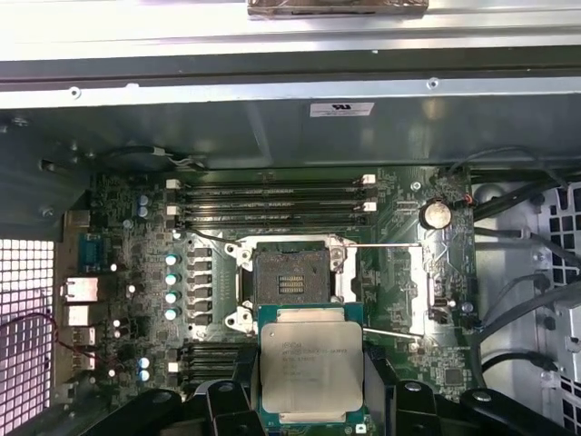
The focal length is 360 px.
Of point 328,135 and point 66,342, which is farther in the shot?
point 66,342

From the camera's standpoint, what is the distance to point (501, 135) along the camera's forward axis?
0.704ft

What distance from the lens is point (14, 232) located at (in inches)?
8.42

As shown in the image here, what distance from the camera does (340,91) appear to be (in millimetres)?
137

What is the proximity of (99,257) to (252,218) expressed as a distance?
123 mm

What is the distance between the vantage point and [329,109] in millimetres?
177

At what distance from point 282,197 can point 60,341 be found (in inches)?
7.42

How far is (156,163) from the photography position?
0.27 meters

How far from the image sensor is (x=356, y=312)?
0.523 ft

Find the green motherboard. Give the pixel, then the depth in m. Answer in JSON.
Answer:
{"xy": [128, 301], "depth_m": 0.280}

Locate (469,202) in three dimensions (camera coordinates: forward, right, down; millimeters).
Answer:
(262, 133, -15)

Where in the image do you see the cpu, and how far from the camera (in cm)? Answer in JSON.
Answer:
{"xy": [310, 368], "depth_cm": 15.3}

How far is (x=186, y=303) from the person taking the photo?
27.9 centimetres

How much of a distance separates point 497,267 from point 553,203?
65 mm

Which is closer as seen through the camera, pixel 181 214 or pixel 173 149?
pixel 173 149

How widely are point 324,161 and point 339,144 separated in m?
0.04

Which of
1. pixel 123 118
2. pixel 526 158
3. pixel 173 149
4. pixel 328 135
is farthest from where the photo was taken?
pixel 526 158

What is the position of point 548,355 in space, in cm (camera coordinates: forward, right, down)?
(28.0, 20.4, 10.5)

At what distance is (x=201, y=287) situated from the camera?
0.28 m
